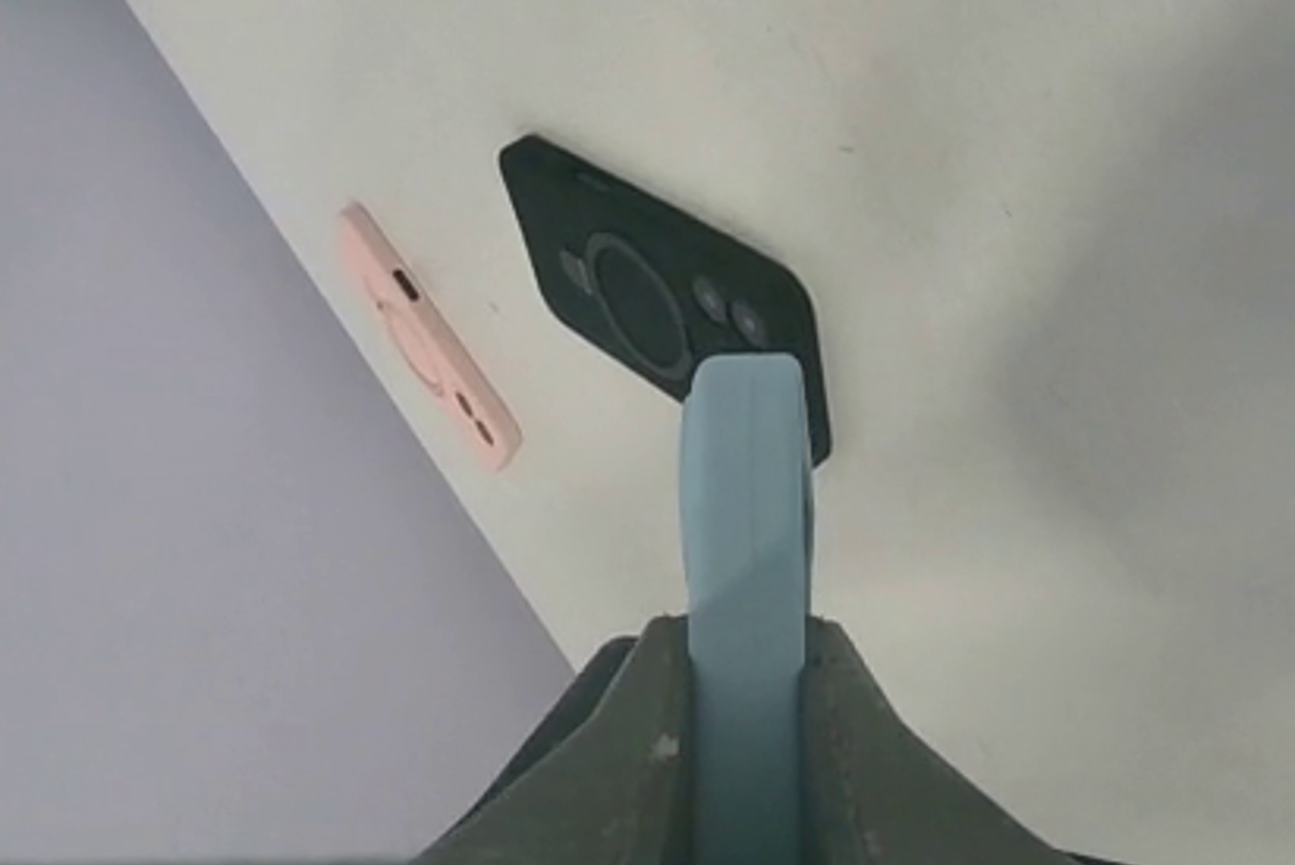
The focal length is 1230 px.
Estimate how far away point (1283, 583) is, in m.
0.25
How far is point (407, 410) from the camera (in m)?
0.80
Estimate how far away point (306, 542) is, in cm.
85.1
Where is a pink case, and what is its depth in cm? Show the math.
Position in the image: (422, 331)
Opposite edges: (343, 218), (507, 460)
Apparent size = sqrt((507 - 343)^2 + (460 - 218)^2) = 292 px
Actual size: about 14.8 cm
Distance = focal length * actual size / apparent size = 1230 * 14.8 / 292 = 62.3 cm
